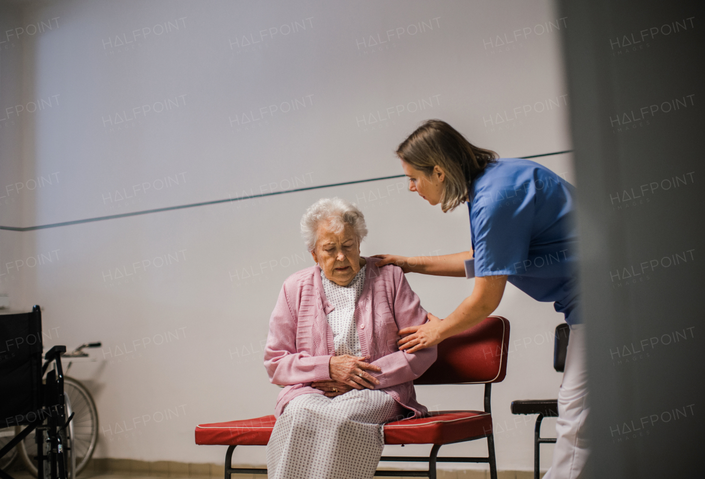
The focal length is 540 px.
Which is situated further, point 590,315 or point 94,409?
point 94,409

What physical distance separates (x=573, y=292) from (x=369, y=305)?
73 centimetres

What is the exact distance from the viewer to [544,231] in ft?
5.51

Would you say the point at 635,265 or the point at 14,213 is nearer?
the point at 635,265

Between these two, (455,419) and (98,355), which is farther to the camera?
(98,355)

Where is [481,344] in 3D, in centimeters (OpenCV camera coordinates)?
(49, 40, 204)

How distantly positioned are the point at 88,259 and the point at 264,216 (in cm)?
154

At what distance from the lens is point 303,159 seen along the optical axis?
355 cm

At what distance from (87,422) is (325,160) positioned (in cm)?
258

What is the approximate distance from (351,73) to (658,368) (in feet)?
11.3

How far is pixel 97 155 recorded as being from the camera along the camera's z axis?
13.8ft

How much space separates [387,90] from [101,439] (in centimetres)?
315

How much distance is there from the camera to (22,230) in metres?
4.35

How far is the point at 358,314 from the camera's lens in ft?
6.56

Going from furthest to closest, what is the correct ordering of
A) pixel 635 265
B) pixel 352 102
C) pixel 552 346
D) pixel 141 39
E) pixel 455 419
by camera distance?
pixel 141 39 > pixel 352 102 > pixel 552 346 > pixel 455 419 > pixel 635 265

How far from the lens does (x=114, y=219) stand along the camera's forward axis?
407cm

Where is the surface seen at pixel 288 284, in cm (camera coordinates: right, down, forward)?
(-25, 17, 212)

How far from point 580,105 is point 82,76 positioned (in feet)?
15.9

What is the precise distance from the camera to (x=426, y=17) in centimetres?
332

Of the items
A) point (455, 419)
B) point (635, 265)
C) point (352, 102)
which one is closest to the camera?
point (635, 265)

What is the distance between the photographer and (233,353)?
3578 mm

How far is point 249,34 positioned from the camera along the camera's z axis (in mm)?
3812

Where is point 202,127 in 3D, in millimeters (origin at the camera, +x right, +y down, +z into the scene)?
(-1074, -803, 3875)
